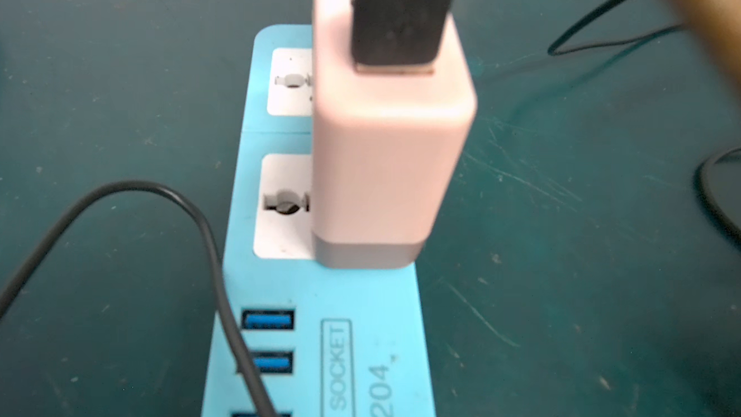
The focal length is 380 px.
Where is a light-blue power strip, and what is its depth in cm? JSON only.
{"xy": [333, 328], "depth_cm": 8.1}
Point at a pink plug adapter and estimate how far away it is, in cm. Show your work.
Location: (393, 116)
Opposite edges: (313, 120), (472, 121)
Span in pixels = √((472 - 313)² + (121 - 120)²) = 159 px
True span ≈ 2.5 cm
Depth = focal length × true span / span in pixels = 380 × 2.5 / 159 = 6.0 cm
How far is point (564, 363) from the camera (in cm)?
11.0
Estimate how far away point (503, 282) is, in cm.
12.1
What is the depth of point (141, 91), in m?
0.162
